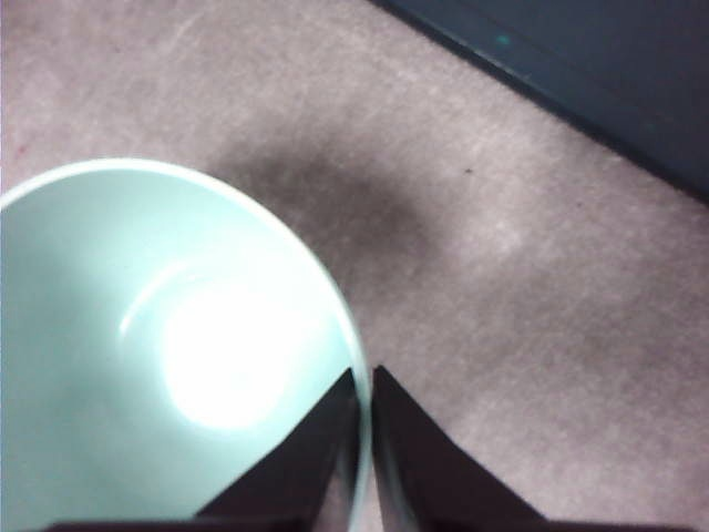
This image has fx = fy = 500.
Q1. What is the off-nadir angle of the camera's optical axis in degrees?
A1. 11 deg

